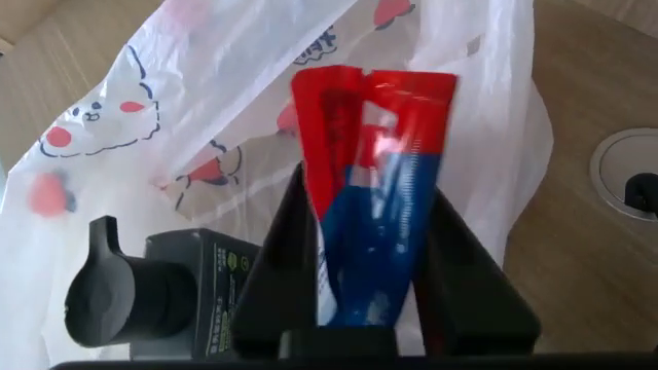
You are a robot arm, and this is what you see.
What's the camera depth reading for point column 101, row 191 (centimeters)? 19.4 cm
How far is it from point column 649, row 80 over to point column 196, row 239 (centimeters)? 28.2 cm
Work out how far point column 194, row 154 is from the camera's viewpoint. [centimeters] 21.1 cm
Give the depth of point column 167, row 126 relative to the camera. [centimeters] 18.2 cm
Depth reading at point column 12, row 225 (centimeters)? 17.0 cm
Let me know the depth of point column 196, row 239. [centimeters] 15.0 cm
